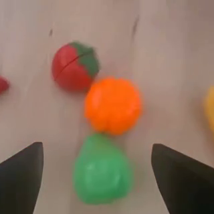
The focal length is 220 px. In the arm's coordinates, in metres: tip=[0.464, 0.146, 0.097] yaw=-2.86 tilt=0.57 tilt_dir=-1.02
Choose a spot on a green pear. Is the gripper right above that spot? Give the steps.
Green pear: pixel (101, 170)
Going straight down, the gripper lands at: (107, 159)
Gap right in the picture ≈ -0.004 m
Gap up in the picture ≈ -0.008 m
Picture right, in the arm's axes = (cos(yaw), sin(yaw)) = (cos(-2.86), sin(-2.86)) = (-0.961, -0.278)
Picture up, in the arm's axes = (-sin(yaw), cos(yaw)) = (0.278, -0.961)
Move = gap right × picture right + gap up × picture up = -0.004 × (-0.961, -0.278) + (-0.008) × (0.278, -0.961) = (0.002, 0.009) m
New position = tip + move = (0.464, 0.146) + (0.002, 0.009) = (0.466, 0.155) m
Distance to move = √(0.002² + 0.009²) = 0.009 m
Lined up (within 0.02 m)? 0.009 < 0.02, so yes
